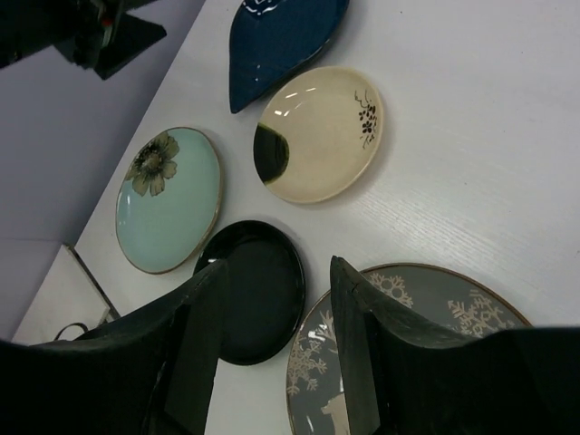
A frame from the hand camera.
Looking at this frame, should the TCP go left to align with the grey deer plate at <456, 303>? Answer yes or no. no
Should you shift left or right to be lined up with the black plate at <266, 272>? It's left for the black plate at <266, 272>.
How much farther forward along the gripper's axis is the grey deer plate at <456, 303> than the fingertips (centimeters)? Around 4.5cm forward.
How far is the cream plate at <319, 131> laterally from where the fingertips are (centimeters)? Estimate: 3.6cm to the right.
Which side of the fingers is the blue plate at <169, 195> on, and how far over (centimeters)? 16.0cm to the left, more or less.
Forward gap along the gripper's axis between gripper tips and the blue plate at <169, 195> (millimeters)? 259mm along the approach axis.
